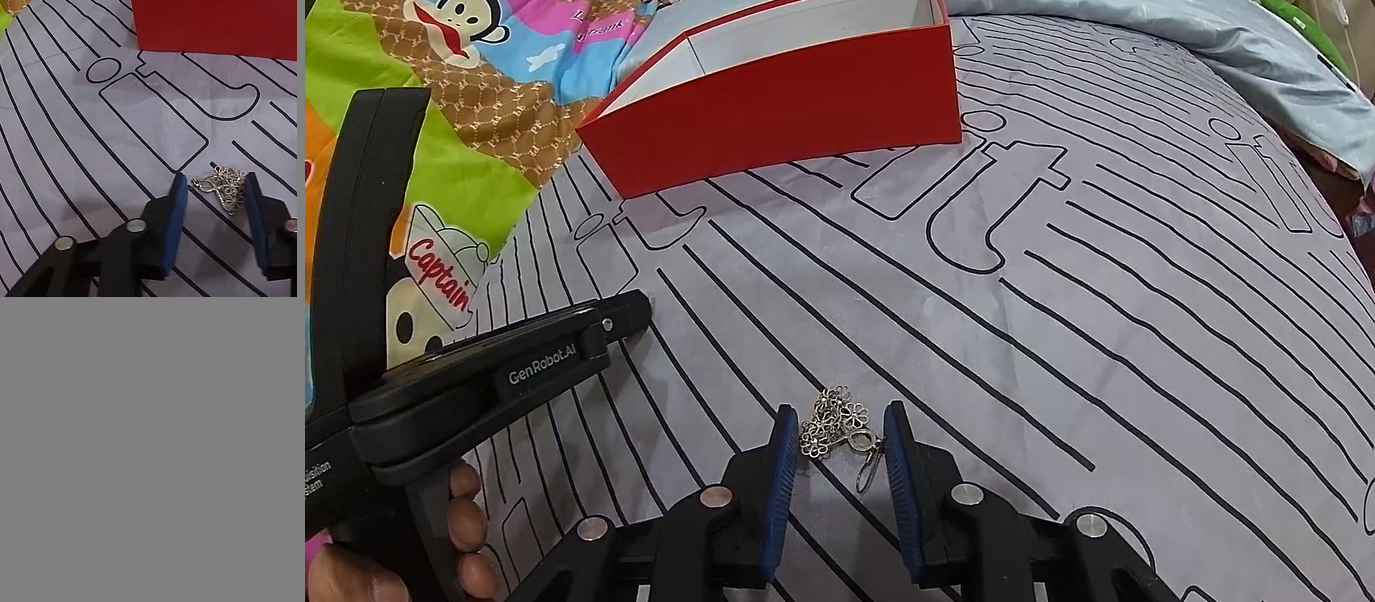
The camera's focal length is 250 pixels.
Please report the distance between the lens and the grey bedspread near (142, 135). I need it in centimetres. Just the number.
14.5

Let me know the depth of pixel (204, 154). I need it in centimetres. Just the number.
13.5

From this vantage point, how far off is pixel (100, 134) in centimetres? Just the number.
15.0

